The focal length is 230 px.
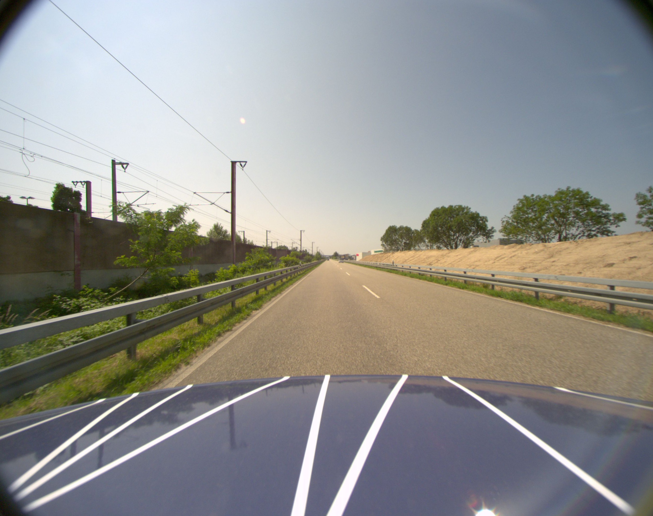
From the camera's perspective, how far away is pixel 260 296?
10.3 meters

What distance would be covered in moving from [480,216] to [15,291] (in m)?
49.0

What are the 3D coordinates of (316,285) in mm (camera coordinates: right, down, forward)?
(-706, 1541, 14252)

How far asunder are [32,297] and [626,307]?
16607 mm

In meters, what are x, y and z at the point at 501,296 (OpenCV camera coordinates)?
(7.28, 1.51, 9.61)

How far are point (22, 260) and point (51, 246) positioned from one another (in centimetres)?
94

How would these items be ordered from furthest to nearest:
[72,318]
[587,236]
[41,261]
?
1. [587,236]
2. [41,261]
3. [72,318]

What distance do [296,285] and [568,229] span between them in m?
29.0

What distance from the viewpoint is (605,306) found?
5.43m

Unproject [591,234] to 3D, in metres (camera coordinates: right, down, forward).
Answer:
(28.93, -2.87, 25.20)

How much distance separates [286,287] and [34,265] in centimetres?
916

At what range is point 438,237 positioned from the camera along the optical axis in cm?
4404

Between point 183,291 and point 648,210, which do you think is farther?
point 648,210

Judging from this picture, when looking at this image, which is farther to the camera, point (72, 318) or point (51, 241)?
point (51, 241)

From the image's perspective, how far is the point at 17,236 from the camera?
7272 mm

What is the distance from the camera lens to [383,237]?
66652mm

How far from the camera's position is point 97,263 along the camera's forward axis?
9.79 m

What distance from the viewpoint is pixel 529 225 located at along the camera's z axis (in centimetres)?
2751

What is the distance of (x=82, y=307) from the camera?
7133mm

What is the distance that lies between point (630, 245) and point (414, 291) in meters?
8.29

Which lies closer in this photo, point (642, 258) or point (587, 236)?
point (642, 258)

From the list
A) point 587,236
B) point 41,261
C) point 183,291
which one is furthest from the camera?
point 587,236

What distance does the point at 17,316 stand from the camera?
6.62 metres
